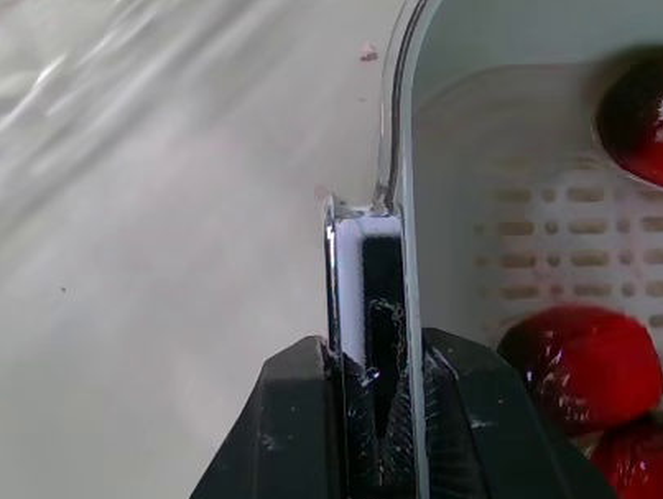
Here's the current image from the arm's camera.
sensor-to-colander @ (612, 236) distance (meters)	0.147
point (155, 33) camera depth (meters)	0.170
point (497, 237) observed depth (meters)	0.148
